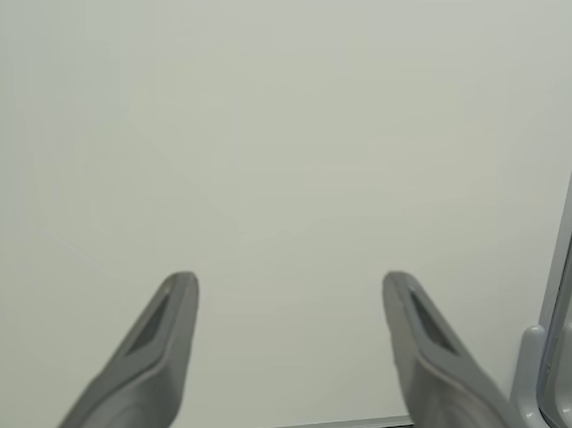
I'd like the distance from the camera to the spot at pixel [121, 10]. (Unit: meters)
0.596 m.

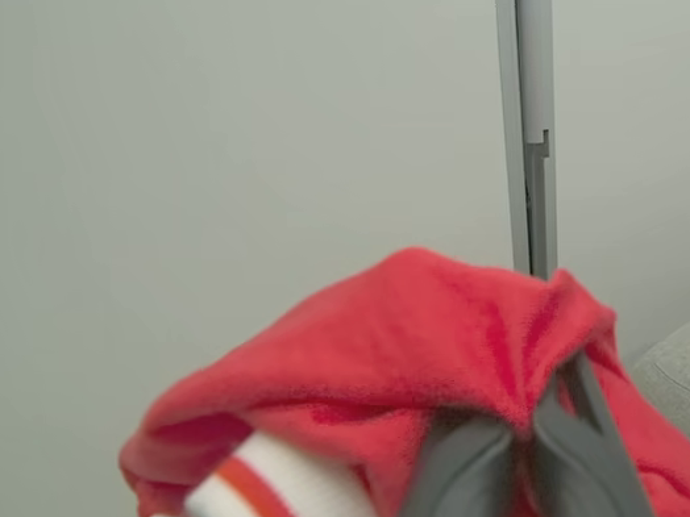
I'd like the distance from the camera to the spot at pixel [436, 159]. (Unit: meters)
0.697 m.

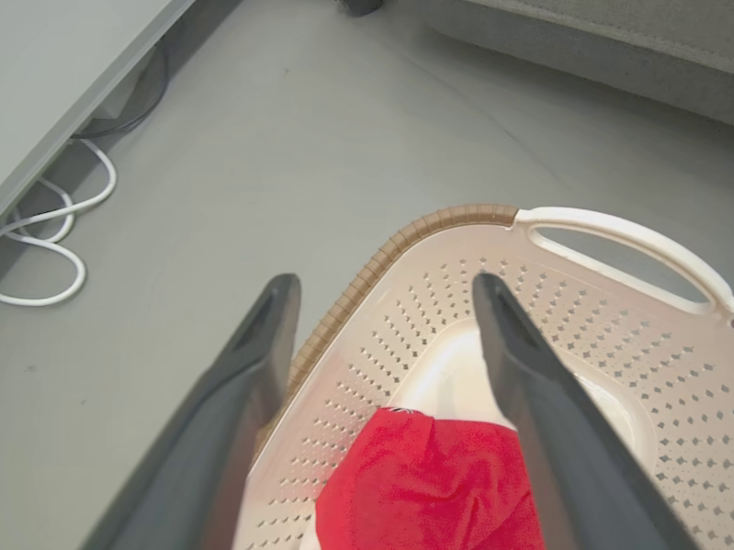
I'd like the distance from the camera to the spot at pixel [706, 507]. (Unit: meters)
0.221 m.

